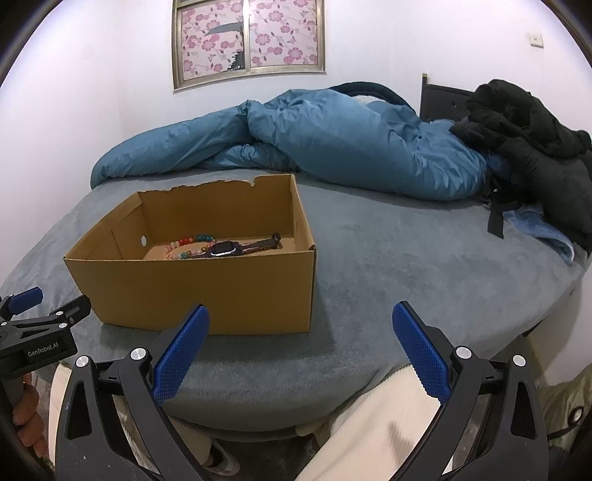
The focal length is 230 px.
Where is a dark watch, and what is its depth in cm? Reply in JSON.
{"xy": [229, 248], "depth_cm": 34.8}
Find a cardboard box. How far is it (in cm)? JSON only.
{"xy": [259, 293], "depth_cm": 19.5}
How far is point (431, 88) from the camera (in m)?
1.109
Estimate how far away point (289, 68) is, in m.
1.590
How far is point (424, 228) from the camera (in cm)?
43.3
